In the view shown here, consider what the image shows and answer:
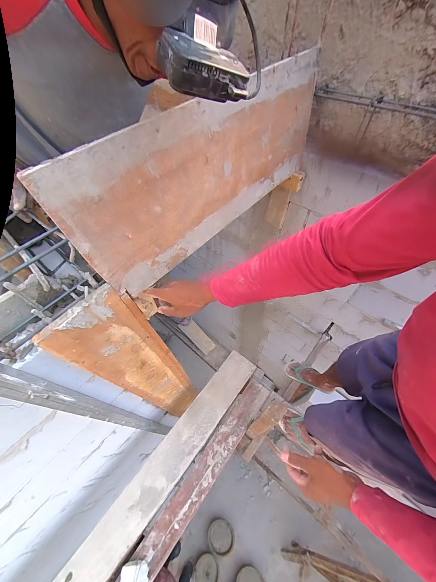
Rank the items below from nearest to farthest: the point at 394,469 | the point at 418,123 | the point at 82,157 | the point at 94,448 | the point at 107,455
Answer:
1. the point at 82,157
2. the point at 394,469
3. the point at 418,123
4. the point at 94,448
5. the point at 107,455

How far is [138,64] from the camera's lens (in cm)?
32.2

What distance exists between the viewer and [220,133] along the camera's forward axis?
0.489m

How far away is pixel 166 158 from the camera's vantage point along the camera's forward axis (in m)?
0.423

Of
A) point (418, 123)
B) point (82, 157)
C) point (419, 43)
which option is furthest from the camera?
point (418, 123)

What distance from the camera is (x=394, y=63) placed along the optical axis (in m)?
0.628

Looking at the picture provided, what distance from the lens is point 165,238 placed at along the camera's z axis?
1.720ft

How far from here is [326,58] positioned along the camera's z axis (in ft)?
2.302

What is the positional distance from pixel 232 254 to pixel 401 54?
44.50 inches

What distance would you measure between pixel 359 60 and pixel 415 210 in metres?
0.801

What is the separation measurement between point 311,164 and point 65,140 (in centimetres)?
77.3

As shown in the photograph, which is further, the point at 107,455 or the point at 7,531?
the point at 107,455

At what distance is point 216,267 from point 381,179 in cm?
129.2

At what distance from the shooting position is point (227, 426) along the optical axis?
3.466 feet

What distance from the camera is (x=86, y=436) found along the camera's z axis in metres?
0.752

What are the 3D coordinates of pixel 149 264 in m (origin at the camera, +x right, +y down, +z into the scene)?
(-0.161, -0.064, 0.526)

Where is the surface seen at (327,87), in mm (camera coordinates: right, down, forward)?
(364, -675, 737)

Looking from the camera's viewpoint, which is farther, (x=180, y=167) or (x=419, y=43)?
(x=419, y=43)

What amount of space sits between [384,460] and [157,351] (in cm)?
63.5

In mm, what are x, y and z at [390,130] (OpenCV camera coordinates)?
(553, -514, 713)

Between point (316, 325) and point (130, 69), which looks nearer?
point (130, 69)

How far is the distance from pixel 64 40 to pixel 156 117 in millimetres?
171

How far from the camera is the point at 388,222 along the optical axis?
0.784ft
